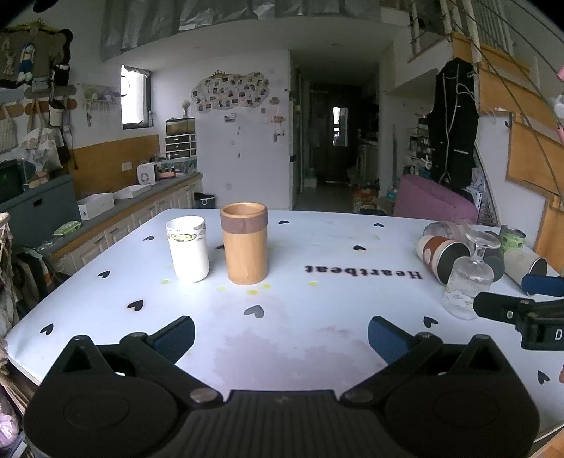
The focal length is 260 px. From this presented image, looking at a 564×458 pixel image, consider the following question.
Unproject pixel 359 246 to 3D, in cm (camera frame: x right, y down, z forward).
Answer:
(16.8, -2.2, 55.1)

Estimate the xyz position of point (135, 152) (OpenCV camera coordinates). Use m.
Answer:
(-1.619, -1.160, 2.432)

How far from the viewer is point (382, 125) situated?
251.3 centimetres

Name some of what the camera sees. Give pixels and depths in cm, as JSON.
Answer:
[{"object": "brown-banded cup", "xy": [442, 252], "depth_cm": 38.4}, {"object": "bench", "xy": [317, 338], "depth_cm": 31.5}]

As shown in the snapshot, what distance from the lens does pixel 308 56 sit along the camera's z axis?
2439mm

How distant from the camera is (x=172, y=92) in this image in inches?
101.09

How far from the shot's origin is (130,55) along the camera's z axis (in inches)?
65.92

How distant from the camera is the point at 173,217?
738 millimetres

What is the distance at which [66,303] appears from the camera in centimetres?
35.3

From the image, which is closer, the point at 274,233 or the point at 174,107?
the point at 274,233

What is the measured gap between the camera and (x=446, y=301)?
347 millimetres

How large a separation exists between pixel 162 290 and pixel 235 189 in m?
2.804

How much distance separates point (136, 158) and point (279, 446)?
3.130 meters

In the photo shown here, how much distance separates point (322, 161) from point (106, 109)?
140.99 inches

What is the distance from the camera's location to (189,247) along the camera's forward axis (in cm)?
39.1

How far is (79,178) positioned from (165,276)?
2119mm

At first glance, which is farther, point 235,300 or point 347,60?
point 347,60

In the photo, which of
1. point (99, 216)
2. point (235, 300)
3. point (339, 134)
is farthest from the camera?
point (339, 134)
